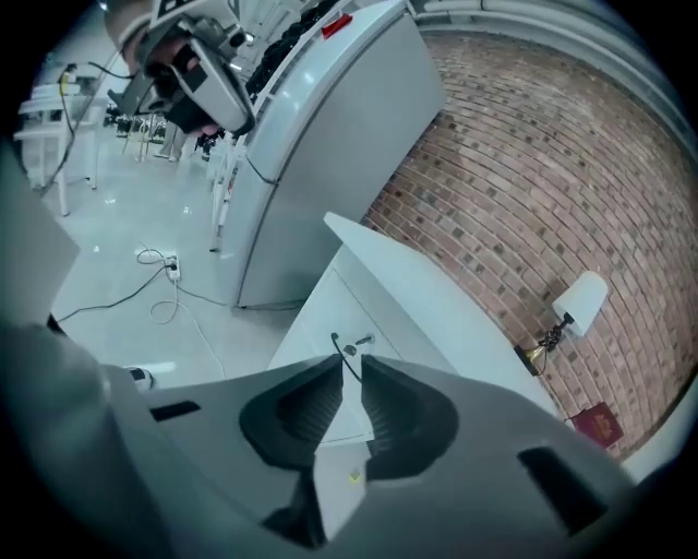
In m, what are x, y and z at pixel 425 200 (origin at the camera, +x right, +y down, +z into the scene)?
(0.362, -0.358, 0.709)

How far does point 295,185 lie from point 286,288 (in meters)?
0.563

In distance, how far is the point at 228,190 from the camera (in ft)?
2.594

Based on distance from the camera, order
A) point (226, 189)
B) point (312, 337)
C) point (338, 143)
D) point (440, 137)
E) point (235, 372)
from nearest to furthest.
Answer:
point (312, 337) < point (338, 143) < point (235, 372) < point (440, 137) < point (226, 189)

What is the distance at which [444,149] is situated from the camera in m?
0.629

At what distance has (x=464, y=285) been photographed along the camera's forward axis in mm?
612

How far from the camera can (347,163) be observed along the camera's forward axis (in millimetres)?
567

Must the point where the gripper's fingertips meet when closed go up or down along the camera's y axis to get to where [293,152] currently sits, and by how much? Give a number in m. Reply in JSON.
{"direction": "up", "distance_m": 0.436}

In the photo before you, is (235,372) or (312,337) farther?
(235,372)

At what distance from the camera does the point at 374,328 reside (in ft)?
0.854

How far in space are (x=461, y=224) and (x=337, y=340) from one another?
26.86 inches

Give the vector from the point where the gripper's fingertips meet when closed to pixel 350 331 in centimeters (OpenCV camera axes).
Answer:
(0.8, 5.0, 18.7)

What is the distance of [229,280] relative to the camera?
0.688 m

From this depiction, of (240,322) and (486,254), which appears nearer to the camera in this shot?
(486,254)

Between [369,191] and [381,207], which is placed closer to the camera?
[369,191]

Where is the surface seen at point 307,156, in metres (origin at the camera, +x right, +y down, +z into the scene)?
(-0.141, -0.388, 0.464)

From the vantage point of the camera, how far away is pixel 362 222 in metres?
0.944

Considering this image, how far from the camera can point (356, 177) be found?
643mm

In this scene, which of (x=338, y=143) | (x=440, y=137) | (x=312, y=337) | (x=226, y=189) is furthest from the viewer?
(x=226, y=189)

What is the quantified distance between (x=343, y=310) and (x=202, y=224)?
1431 mm

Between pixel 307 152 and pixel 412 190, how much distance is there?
0.542m

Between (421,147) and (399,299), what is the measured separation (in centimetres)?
93.0

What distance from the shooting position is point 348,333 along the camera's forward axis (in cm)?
29.6

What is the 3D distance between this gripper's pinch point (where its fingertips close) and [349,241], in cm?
16.2

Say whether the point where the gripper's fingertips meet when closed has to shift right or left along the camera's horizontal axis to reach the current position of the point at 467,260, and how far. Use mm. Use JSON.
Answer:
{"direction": "right", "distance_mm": 497}

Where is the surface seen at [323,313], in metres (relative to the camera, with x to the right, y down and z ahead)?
(-0.056, 0.082, 0.341)

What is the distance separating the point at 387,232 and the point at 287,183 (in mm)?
541
